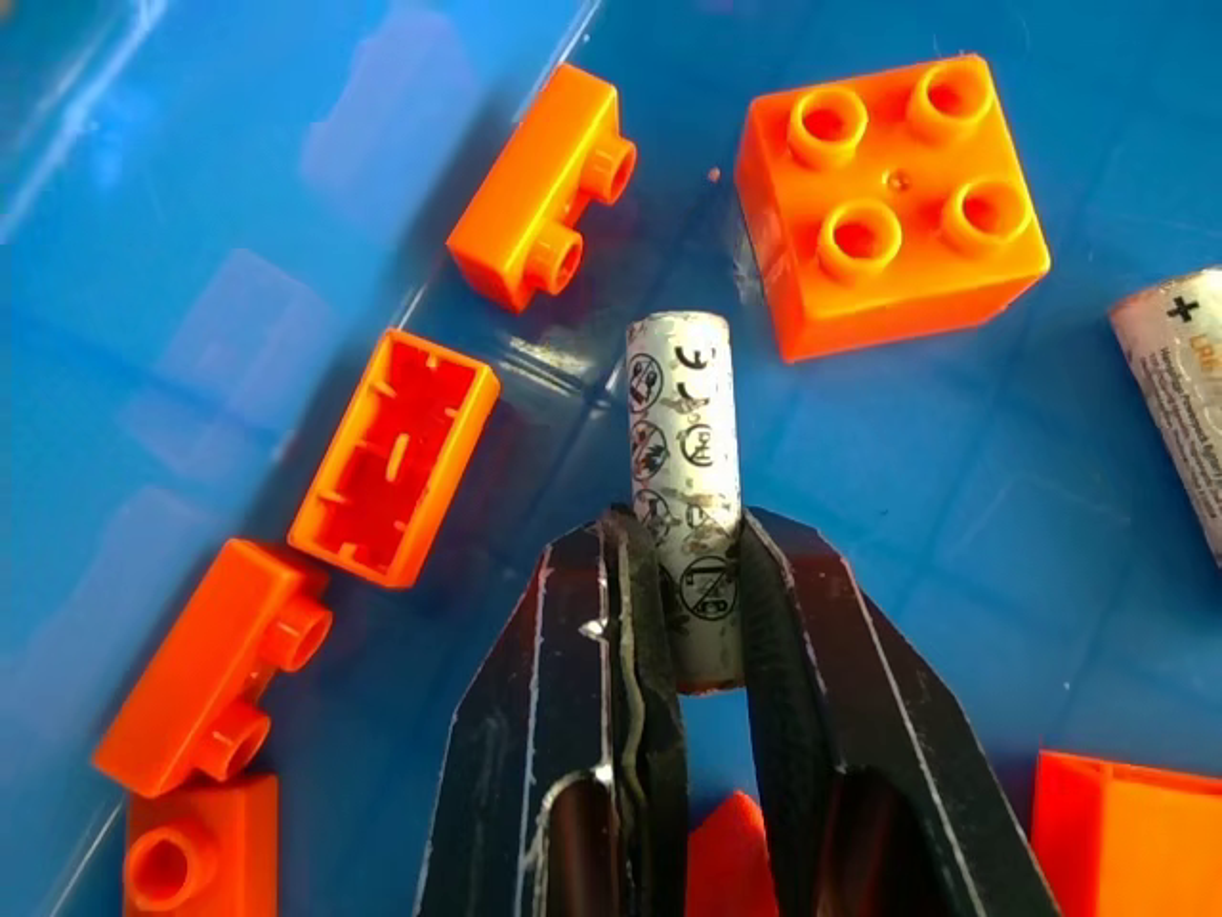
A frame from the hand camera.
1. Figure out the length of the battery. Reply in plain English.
About 5 cm, I think.
